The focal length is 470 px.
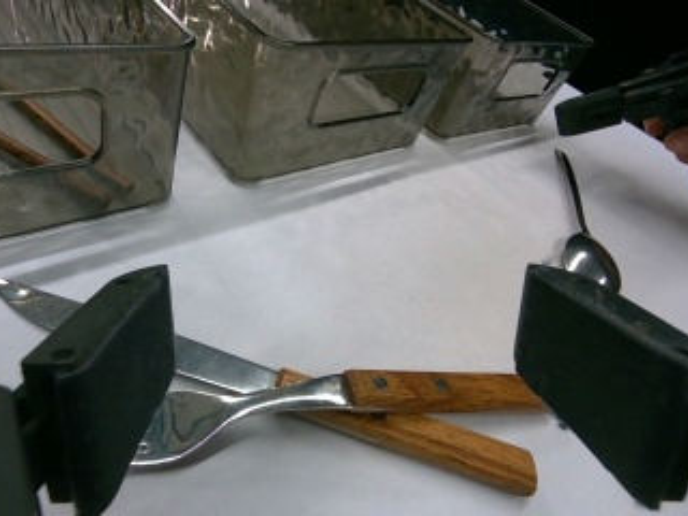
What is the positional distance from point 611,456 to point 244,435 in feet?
0.352

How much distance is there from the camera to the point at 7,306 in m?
0.150

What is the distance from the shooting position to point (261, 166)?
0.234 metres

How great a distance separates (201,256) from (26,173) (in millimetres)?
71

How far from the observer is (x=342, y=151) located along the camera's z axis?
273 millimetres

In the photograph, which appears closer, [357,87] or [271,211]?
[271,211]

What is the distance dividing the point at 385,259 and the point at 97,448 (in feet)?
0.602

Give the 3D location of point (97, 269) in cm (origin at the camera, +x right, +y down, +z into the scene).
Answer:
(-9.5, 0.5, 17.3)

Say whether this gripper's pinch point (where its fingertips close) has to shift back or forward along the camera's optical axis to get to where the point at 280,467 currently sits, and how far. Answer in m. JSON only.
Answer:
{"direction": "forward", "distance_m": 0.034}

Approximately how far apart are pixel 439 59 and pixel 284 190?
0.385 feet

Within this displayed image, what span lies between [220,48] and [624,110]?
0.929 ft

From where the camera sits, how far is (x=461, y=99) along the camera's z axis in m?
0.326

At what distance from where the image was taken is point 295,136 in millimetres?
234

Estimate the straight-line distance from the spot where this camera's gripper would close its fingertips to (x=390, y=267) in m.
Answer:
0.121

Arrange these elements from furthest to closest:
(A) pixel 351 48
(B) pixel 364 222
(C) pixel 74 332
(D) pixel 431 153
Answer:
(D) pixel 431 153 > (B) pixel 364 222 > (A) pixel 351 48 > (C) pixel 74 332

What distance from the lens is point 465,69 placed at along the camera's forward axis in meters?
0.313

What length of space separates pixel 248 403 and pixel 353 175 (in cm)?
16.7

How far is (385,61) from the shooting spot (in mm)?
237

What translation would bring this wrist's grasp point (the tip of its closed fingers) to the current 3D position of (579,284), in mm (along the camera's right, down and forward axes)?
(42, -2, -23)

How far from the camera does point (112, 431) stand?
0.221ft

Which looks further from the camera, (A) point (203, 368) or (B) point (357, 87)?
(B) point (357, 87)

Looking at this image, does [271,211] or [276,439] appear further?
[271,211]

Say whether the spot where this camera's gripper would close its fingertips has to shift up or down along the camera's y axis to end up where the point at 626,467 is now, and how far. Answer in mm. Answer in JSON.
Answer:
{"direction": "down", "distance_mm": 26}

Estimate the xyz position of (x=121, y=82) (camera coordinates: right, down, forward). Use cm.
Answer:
(-7.6, -6.0, 15.3)

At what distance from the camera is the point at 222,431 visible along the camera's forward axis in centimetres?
14.8

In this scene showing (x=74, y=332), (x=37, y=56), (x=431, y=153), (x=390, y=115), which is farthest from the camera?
(x=431, y=153)

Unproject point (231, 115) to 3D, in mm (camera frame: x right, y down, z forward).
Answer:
(-54, -68, 219)
